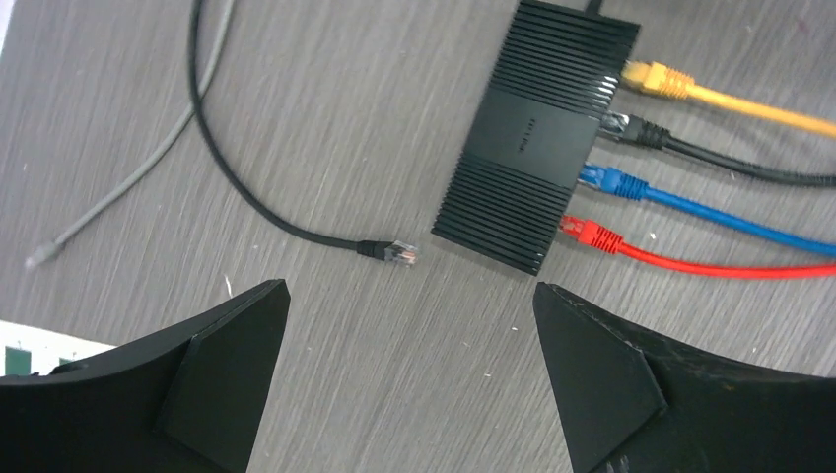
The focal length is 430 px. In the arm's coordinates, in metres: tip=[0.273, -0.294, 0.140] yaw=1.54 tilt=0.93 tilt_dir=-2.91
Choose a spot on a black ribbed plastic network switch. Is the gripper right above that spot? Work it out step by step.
Black ribbed plastic network switch: pixel (567, 46)
Where the gripper would land: (477, 269)
Error right in the picture ≈ 0.054 m
Error up in the picture ≈ 0.121 m
Picture right, in the arm's axes = (cos(yaw), sin(yaw)) = (cos(1.54), sin(1.54)) = (0.031, 1.000)
Picture up, in the arm's axes = (-sin(yaw), cos(yaw)) = (-1.000, 0.031)
Move = error right × picture right + error up × picture up = 0.054 × (0.031, 1.000) + 0.121 × (-1.000, 0.031) = (-0.119, 0.058) m
Target = tip + move = (0.273, -0.294) + (-0.119, 0.058) = (0.154, -0.236) m
Distance to move = √((-0.119)² + 0.058²) = 0.132 m
Lined up (within 0.02 m)? 0.132 ≥ 0.02, so no
